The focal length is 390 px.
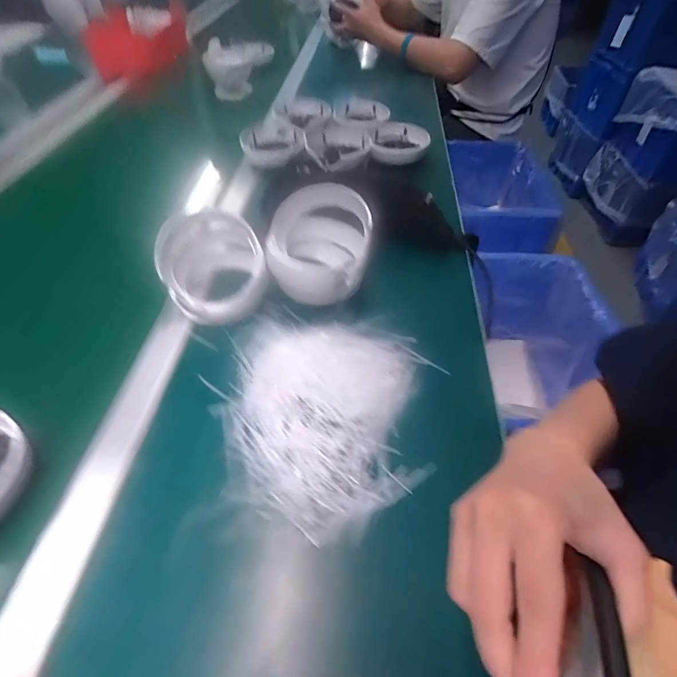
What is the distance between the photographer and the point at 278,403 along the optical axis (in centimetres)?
39.5

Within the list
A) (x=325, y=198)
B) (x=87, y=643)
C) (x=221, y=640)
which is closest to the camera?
(x=87, y=643)

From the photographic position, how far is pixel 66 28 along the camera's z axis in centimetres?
136.5

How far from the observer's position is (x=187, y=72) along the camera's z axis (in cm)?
108.5

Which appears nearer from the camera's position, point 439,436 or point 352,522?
point 352,522

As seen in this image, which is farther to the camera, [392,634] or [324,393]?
[324,393]

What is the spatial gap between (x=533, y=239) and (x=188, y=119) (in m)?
1.104

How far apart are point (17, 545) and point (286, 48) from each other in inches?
77.08

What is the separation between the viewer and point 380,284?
1.855 ft

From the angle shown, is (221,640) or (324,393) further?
(324,393)

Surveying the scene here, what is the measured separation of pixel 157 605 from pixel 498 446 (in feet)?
1.030

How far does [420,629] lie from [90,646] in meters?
0.243

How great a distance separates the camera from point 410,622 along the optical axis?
319mm

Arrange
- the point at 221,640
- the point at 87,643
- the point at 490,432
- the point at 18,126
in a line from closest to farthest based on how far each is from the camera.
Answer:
the point at 87,643 < the point at 221,640 < the point at 490,432 < the point at 18,126

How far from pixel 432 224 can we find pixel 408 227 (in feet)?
0.112

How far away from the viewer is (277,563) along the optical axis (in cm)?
33.4

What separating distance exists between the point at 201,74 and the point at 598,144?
5.053ft

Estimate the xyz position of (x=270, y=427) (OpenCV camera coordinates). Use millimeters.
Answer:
(-66, 86, 379)

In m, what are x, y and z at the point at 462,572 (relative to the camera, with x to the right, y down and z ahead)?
(0.061, 0.115, 0.193)

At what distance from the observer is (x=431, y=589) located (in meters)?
0.329

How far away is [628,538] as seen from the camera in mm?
189

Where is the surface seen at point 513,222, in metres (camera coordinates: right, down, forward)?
(0.429, -0.284, 0.959)

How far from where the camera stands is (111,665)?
0.870 feet
